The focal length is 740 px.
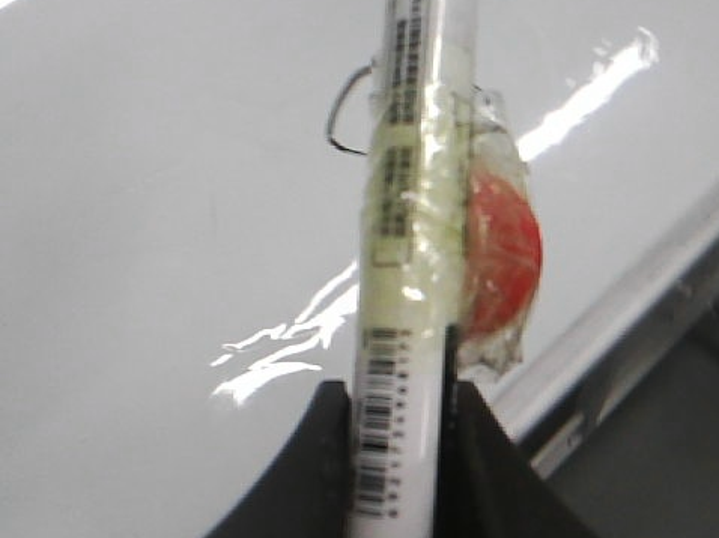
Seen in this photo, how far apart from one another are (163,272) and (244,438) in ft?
0.21

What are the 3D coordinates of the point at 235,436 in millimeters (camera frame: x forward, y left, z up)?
(271, 44, -59)

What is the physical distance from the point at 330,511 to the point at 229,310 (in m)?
0.20

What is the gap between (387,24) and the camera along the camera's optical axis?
0.11 meters

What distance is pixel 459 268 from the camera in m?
0.10

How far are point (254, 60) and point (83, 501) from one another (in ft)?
0.54

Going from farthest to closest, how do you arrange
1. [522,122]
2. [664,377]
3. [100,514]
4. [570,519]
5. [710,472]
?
[664,377] → [710,472] → [522,122] → [100,514] → [570,519]

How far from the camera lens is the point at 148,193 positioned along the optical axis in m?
0.26

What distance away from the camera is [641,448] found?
1.17m

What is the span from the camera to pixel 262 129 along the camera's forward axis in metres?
0.28

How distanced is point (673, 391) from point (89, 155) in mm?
1169

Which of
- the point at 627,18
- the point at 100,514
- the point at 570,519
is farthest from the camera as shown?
the point at 627,18

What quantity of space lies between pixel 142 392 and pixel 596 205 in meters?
0.21

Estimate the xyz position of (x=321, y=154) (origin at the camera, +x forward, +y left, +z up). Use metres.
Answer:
(0.289, 0.015, 0.045)

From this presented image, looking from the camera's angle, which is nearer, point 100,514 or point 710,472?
point 100,514

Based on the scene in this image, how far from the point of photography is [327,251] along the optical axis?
288mm

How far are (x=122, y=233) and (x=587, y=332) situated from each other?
20.1 centimetres

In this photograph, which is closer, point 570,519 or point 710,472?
point 570,519

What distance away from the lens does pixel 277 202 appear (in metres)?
0.28

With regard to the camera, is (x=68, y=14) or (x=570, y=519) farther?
(x=68, y=14)

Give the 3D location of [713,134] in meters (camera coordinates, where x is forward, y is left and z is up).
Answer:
(0.372, -0.182, 0.069)

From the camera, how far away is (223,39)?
0.906ft

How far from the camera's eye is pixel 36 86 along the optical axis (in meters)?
0.25
